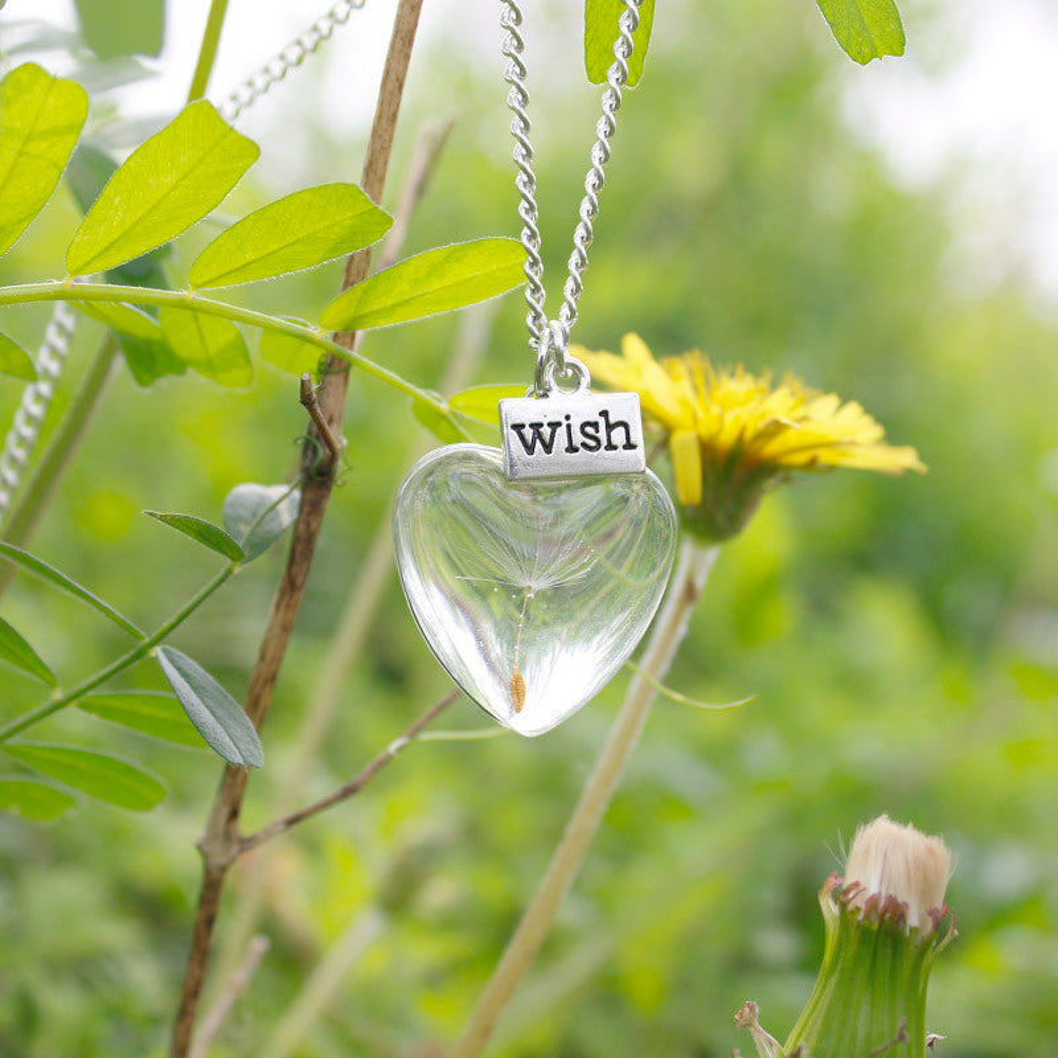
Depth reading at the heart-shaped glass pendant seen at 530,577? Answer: 151 millimeters
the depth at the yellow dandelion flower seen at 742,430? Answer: 173 millimeters
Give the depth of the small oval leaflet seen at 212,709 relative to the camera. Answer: 142 millimeters
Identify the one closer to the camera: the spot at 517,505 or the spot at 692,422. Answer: the spot at 517,505
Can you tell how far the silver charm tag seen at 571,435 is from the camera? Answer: 148 millimeters
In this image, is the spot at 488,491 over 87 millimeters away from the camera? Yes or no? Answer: yes
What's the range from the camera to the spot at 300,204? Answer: 142 millimeters
